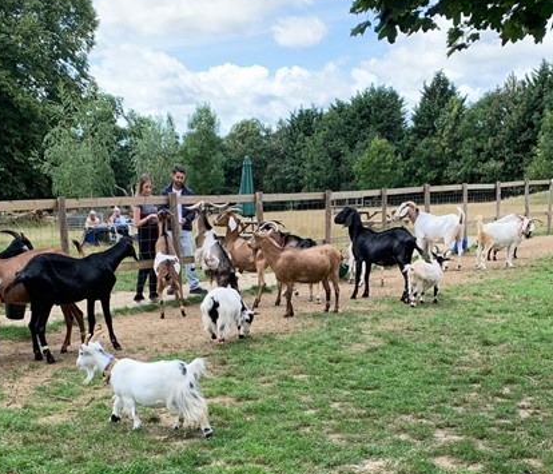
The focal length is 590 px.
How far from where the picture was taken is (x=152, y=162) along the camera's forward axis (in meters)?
38.0

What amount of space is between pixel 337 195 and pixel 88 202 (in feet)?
20.7

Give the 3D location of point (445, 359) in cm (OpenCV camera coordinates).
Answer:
(189, 138, 662)

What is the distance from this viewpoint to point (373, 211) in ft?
54.0

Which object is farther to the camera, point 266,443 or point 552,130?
point 552,130

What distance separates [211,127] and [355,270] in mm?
41205

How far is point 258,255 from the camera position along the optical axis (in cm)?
933

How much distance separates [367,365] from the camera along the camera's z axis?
6463 mm

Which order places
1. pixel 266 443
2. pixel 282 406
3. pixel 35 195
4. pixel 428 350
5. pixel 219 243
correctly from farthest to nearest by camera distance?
pixel 35 195
pixel 219 243
pixel 428 350
pixel 282 406
pixel 266 443

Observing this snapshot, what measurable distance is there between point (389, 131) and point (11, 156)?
36.5 metres

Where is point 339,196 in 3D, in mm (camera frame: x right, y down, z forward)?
(1493, -947, 13897)

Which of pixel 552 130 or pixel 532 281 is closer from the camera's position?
pixel 532 281

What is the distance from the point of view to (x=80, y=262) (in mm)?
7060

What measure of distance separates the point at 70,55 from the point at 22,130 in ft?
20.8

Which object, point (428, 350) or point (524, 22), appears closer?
point (524, 22)

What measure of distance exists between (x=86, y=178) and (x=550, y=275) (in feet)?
67.5

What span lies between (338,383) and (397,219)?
8.83 meters

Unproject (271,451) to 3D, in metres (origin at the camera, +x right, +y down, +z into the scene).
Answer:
(-0.03, 1.51, 4.13)

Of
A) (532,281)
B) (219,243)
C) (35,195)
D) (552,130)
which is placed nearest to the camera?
(219,243)

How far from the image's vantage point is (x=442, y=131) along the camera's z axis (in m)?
53.9

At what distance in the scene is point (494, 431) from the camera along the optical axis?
15.0 feet

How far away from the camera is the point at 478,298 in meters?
10.5

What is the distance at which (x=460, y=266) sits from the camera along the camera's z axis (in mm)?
14396
